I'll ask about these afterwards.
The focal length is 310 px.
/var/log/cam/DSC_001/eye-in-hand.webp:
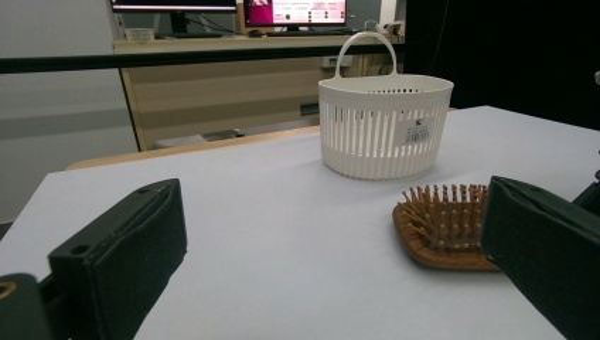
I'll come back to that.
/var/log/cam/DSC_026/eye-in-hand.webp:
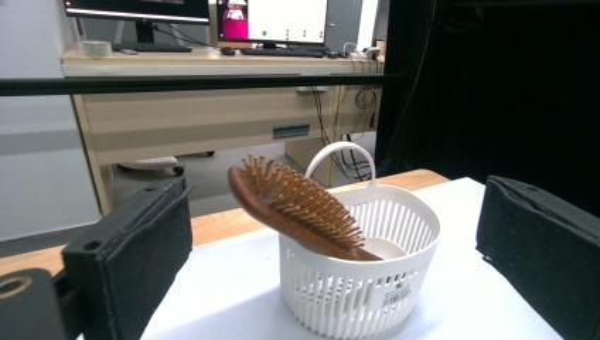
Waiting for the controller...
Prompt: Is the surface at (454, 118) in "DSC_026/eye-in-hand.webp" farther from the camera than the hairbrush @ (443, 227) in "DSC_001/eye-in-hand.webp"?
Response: yes

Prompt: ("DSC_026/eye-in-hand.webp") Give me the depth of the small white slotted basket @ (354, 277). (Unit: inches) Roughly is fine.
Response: 10 inches

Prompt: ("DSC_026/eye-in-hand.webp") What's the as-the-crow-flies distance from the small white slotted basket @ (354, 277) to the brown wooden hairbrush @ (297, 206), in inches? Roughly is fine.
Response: 3 inches

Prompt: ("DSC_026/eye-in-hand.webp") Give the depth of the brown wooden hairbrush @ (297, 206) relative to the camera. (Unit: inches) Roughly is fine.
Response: 9 inches

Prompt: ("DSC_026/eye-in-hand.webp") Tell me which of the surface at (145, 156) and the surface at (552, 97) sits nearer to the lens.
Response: the surface at (552, 97)

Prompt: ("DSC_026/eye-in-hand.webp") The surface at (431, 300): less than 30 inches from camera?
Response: yes

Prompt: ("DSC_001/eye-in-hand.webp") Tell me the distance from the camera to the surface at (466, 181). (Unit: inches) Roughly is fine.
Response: 14 inches

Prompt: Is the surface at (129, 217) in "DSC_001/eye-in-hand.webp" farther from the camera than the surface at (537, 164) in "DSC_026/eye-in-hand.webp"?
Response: no

